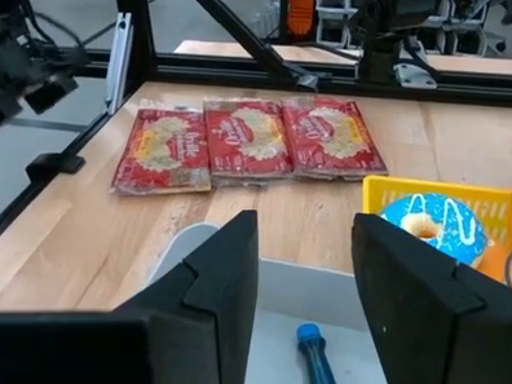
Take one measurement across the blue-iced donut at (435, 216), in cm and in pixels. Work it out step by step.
Real size: about 7.1 cm
Edge pixels: (401, 198), (485, 246)
Size in the image = sqrt((485 - 401)^2 + (246 - 198)^2) = 97 px
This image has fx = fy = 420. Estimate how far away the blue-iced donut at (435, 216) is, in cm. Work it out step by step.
Depth = focal length * real size / size in the image = 420 * 7.1 / 97 = 30.7 cm
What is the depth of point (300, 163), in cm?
44.6
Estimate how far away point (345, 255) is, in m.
0.366
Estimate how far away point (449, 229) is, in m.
0.302
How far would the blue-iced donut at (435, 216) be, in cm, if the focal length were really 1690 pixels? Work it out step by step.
Depth = focal length * real size / size in the image = 1690 * 7.1 / 97 = 123.7 cm
